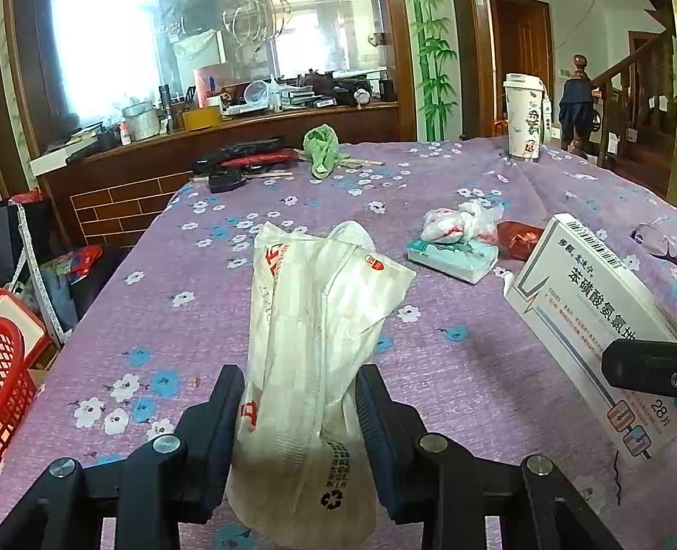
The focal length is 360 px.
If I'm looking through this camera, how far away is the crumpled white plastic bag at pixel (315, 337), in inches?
approximately 4.3in
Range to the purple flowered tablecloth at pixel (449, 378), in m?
approximately 0.220m
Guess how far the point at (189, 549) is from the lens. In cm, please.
approximately 12.7cm
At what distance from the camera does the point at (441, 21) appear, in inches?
approximately 35.4in
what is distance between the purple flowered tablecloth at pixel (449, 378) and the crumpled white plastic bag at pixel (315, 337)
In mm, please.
approximately 144mm
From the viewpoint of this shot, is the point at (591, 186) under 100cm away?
yep
